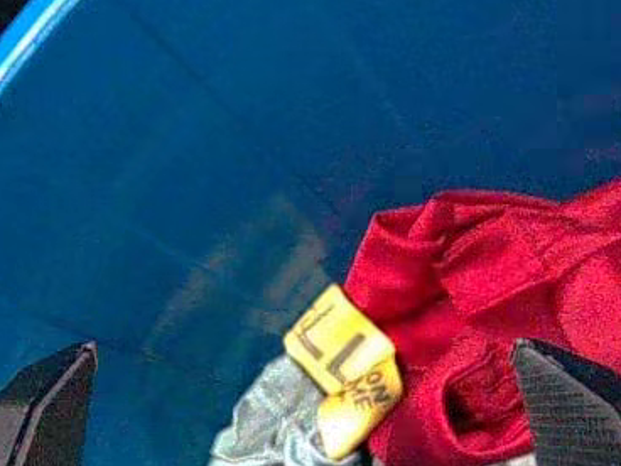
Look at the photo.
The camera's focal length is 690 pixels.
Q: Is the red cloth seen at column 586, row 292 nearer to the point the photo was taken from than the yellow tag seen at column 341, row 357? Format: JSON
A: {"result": true}
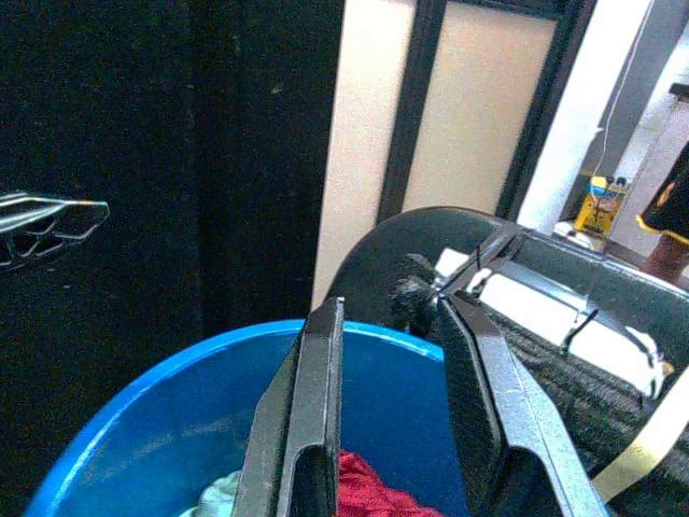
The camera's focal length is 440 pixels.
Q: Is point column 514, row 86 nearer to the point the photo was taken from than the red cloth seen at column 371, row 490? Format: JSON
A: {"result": false}
